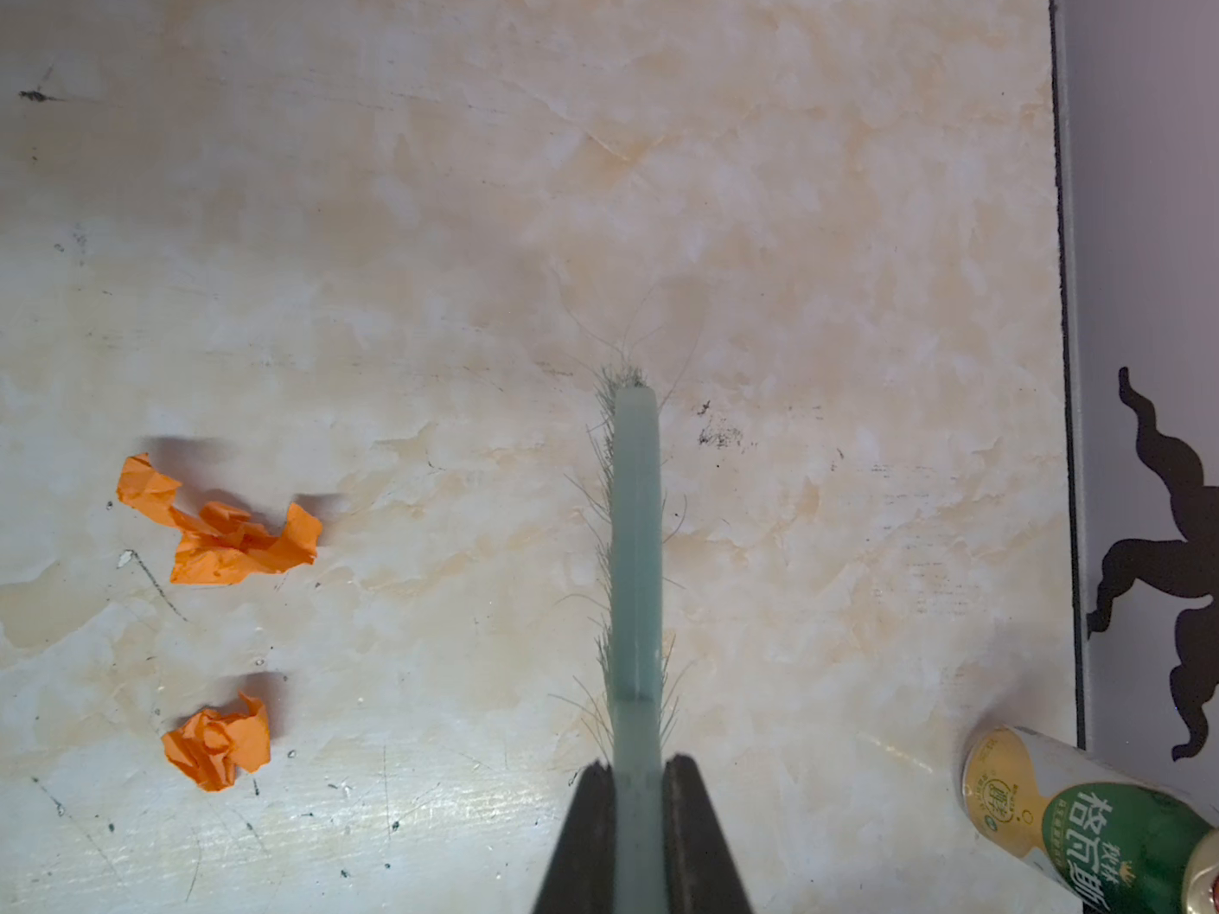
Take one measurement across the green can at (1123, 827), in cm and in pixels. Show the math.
Actual span ≈ 5.9 cm
Edge pixels: (1083, 898), (1148, 784)
Apparent span = √((1148 - 1083)² + (898 - 784)²) = 131 px
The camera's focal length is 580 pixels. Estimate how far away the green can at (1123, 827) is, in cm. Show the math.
Distance from the camera = focal length · actual span / apparent span = 580 · 5.9 / 131 = 26.1 cm
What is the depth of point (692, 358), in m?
0.32
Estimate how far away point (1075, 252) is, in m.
0.46
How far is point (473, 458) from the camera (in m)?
0.28
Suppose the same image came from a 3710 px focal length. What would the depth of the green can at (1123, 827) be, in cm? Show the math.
Distance from the camera = focal length · actual span / apparent span = 3710 · 5.9 / 131 = 167.1 cm
